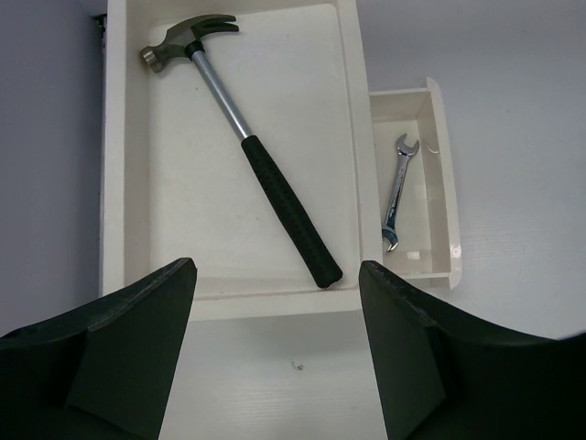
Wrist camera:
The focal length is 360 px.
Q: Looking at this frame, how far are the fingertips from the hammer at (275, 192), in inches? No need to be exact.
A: About 5 inches.
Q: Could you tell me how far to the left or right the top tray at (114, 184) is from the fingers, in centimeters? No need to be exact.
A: That's 12 centimeters to the left.
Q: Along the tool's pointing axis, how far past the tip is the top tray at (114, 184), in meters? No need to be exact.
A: Estimated 0.10 meters.
